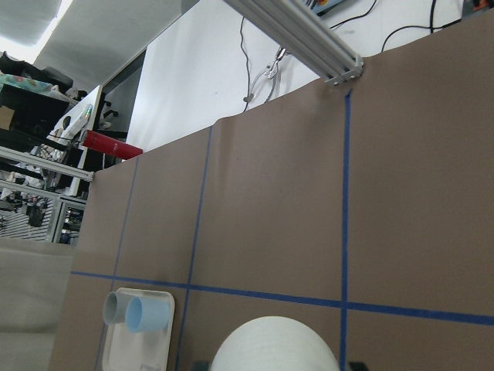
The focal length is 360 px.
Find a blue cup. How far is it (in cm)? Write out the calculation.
Pixel: (147, 314)
Opposite edges: (126, 314), (170, 314)
Apparent size = 170 - 126 = 44 px
Actual size ≈ 9.9 cm
Distance = focal length × actual size / apparent size = 360 × 9.9 / 44 = 81.0 cm
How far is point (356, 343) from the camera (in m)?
0.495
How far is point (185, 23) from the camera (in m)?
1.479
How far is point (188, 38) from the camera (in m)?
1.414
